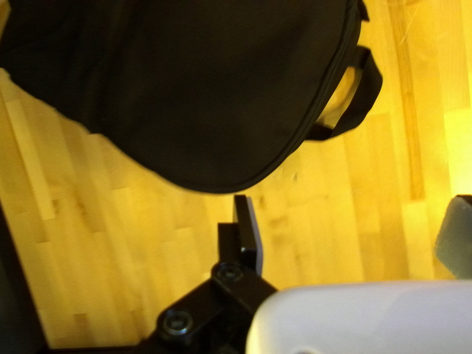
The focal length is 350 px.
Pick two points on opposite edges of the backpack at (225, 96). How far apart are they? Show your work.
True size ≈ 40.3 cm
Opposite edges: (33, 96), (376, 96)
Size in the image = 376 - 33 = 343 px
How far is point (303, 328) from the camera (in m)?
0.072
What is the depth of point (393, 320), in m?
0.072
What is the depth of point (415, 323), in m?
0.071
